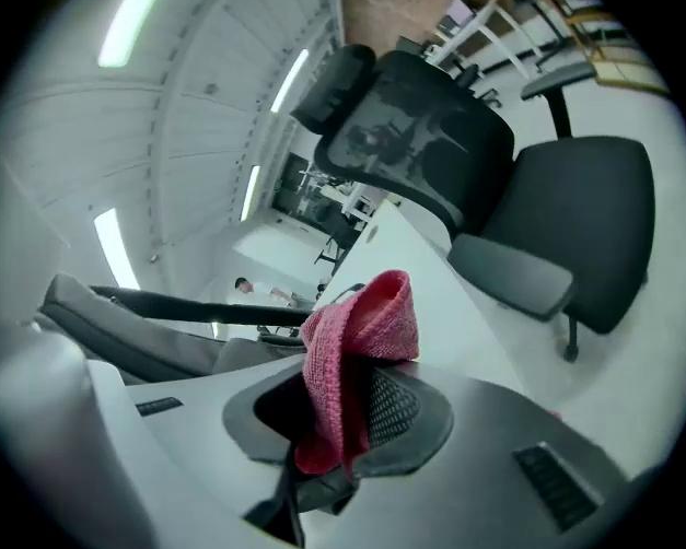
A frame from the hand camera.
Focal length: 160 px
- the spot at pixel (x=241, y=190) camera range (metres): 3.0
- depth of the spot at pixel (x=328, y=147) (metres): 0.4
- the spot at pixel (x=279, y=242) vs the spot at pixel (x=453, y=337) farther: spot at pixel (x=279, y=242)
- the spot at pixel (x=266, y=269) depth (from camera) (metres): 3.3
- farther from viewpoint the spot at pixel (x=218, y=196) vs the spot at pixel (x=364, y=148): spot at pixel (x=218, y=196)
- the spot at pixel (x=364, y=148) to the spot at pixel (x=328, y=147) straight line (metres): 0.1
- the spot at pixel (x=241, y=190) ↔ the spot at pixel (x=266, y=269) distance (metres): 1.9
